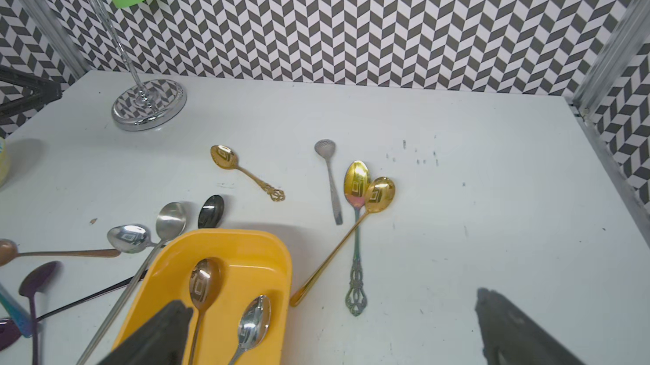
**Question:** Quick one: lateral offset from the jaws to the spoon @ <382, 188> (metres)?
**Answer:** Right 0.097 m

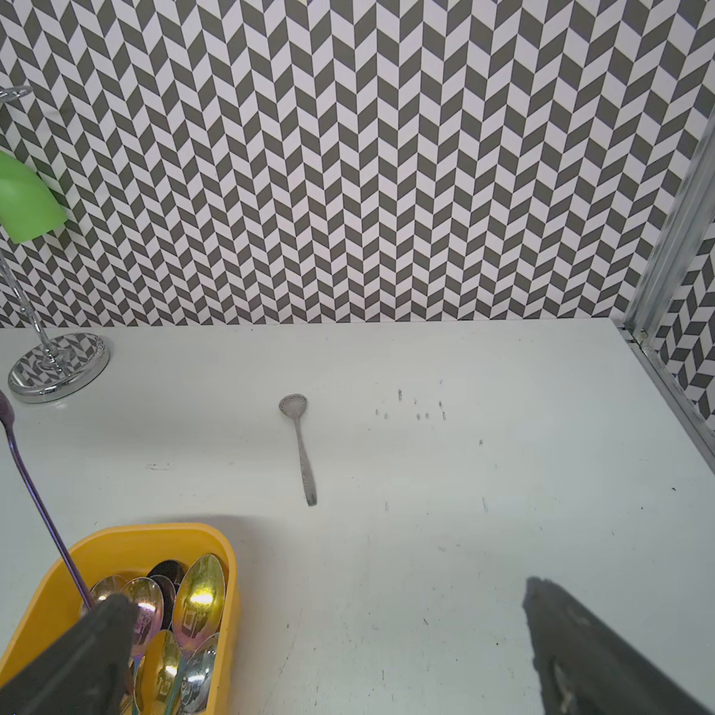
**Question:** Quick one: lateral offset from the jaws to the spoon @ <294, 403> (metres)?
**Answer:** Left 0.020 m

